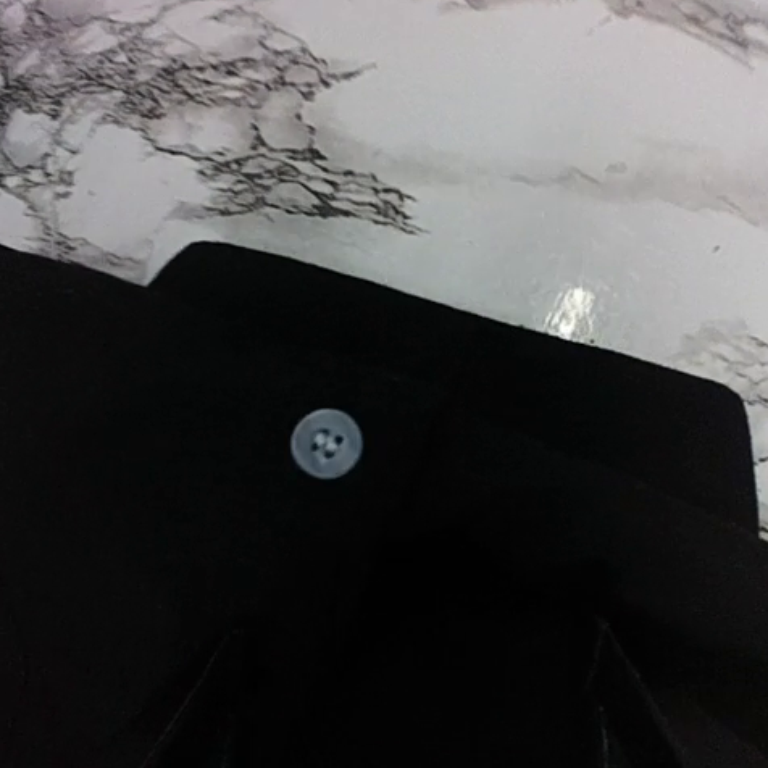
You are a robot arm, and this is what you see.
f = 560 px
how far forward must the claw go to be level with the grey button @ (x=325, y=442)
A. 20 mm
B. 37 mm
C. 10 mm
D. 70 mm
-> B
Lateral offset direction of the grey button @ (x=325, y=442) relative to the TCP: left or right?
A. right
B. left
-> B
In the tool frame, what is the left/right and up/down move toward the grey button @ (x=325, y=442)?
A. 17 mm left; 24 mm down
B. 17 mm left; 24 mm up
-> B
